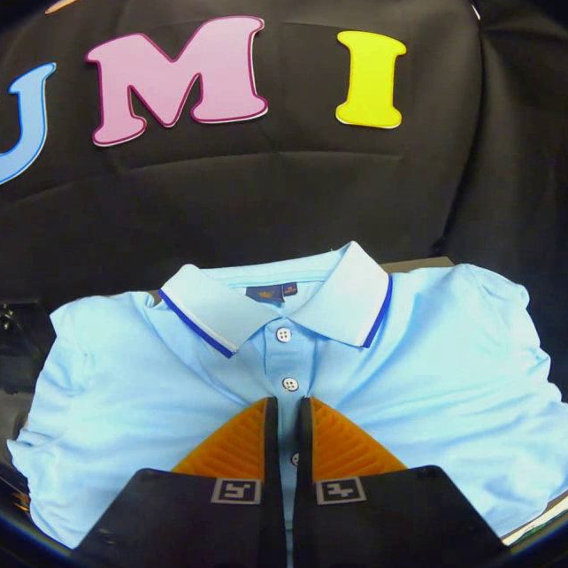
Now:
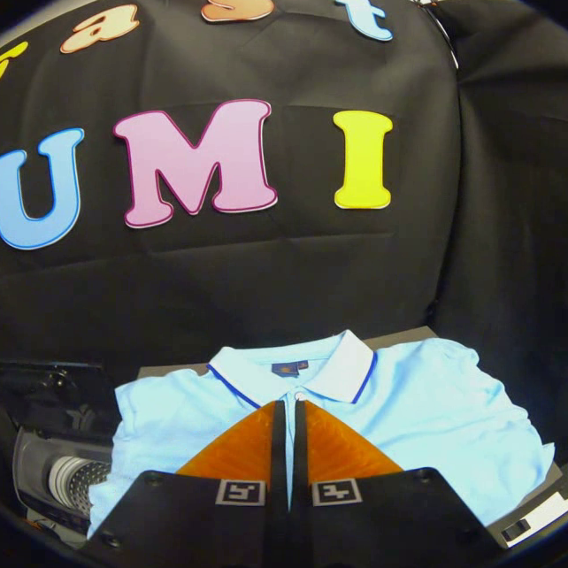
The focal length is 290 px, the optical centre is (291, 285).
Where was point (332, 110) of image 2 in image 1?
[336, 29]
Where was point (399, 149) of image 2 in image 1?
[412, 76]
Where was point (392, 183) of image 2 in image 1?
[403, 105]
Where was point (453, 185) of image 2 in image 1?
[471, 117]
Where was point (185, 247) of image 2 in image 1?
[159, 162]
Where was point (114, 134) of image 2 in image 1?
[86, 60]
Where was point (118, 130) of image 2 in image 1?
[90, 56]
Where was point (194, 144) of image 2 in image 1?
[172, 58]
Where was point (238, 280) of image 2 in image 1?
[219, 200]
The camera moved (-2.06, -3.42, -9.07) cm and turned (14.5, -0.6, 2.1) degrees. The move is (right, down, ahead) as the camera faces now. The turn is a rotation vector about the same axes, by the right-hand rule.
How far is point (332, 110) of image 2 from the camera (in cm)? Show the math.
In image 1: (336, 29)
Lens distortion: too large to triangulate
Depth: about 56.9 cm
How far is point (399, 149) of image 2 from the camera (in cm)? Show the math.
In image 1: (412, 76)
Lens distortion: too large to triangulate
Depth: about 64.9 cm
